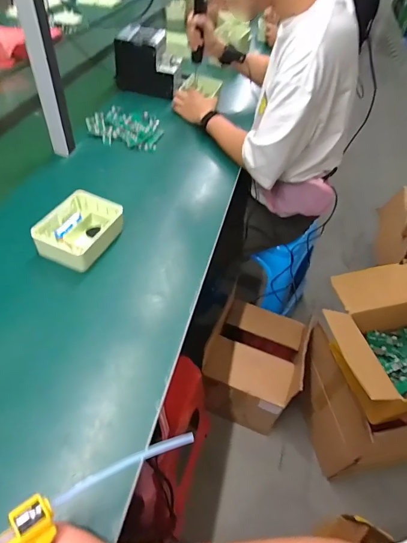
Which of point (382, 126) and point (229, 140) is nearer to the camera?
point (229, 140)

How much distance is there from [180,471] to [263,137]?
827 millimetres

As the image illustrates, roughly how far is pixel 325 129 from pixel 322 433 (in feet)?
2.868

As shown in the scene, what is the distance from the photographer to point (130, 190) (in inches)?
32.99

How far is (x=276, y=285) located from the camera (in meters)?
1.194

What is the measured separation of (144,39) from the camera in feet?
3.320

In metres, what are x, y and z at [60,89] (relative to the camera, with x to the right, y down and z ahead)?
(-0.304, -0.387, 0.736)

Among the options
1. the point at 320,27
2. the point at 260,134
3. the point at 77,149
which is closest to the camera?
the point at 320,27

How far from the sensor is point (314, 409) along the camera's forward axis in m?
1.093

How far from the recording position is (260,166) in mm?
835

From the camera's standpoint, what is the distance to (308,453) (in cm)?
114.9

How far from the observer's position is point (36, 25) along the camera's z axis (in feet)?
2.095

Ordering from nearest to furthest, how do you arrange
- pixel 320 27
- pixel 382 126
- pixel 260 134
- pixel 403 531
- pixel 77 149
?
pixel 320 27
pixel 260 134
pixel 77 149
pixel 403 531
pixel 382 126

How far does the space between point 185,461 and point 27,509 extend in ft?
2.187

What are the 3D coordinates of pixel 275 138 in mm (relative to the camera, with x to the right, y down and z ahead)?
(159, -292, 761)

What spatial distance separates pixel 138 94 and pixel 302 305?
3.529ft

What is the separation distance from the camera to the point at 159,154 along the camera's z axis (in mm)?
897

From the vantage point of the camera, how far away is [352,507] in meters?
1.027

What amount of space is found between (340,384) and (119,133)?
917 mm

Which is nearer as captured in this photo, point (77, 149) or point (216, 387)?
point (77, 149)

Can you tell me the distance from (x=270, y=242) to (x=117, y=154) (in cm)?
51.4

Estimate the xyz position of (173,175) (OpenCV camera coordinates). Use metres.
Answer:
(-0.075, -0.243, 0.879)
